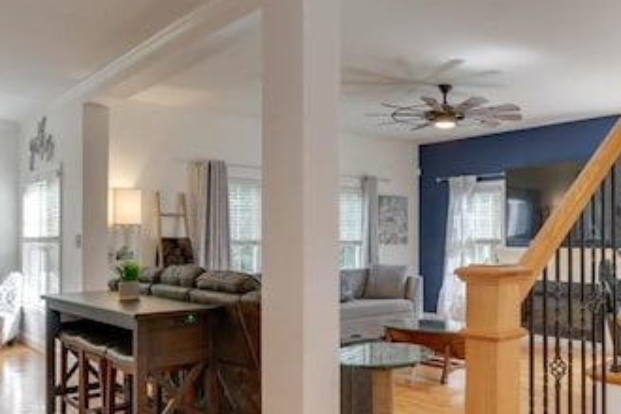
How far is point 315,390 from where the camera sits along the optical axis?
3019 mm

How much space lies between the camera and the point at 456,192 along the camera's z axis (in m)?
8.27

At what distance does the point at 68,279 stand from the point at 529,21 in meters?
4.90

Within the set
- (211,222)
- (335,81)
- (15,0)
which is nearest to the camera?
(335,81)

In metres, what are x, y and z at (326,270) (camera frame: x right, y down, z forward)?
(0.10, 0.32, 3.09)

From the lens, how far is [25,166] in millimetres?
7951

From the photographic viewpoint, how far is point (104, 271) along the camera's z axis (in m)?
6.17

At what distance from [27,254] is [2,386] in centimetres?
264

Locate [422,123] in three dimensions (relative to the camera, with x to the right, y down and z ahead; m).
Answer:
(1.37, -1.01, 7.20)

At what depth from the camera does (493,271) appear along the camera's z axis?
62.5 inches

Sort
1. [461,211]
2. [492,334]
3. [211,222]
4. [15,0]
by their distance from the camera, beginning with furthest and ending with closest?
[461,211]
[211,222]
[15,0]
[492,334]

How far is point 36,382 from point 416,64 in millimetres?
4214

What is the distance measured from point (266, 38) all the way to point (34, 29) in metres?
2.04

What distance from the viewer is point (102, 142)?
6.23m

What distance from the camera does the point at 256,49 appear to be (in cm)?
477

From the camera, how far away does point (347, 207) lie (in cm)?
834

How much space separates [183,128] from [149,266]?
1548 mm

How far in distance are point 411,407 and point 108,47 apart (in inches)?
138

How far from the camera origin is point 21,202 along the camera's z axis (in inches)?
320

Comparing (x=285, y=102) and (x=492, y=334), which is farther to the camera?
(x=285, y=102)

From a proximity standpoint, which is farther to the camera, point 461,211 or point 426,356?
point 461,211

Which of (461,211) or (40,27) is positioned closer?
(40,27)

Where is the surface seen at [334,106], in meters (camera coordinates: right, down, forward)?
(0.14, -0.52, 3.15)
